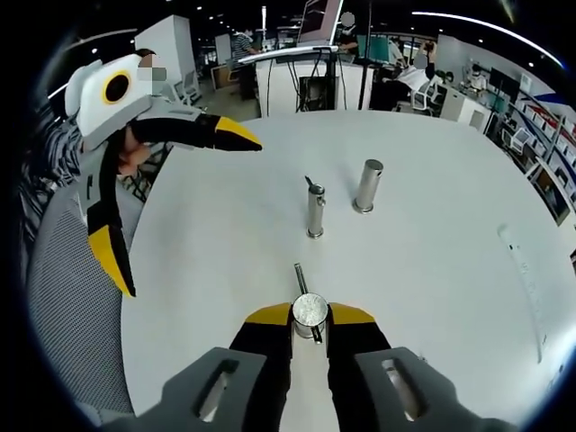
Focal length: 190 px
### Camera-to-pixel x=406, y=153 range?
30.5 centimetres

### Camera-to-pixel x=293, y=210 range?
22.4 centimetres

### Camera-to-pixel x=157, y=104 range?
12.2 centimetres

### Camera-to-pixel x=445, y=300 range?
14.3 centimetres

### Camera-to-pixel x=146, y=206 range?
24.2 centimetres

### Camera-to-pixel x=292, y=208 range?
22.6 centimetres

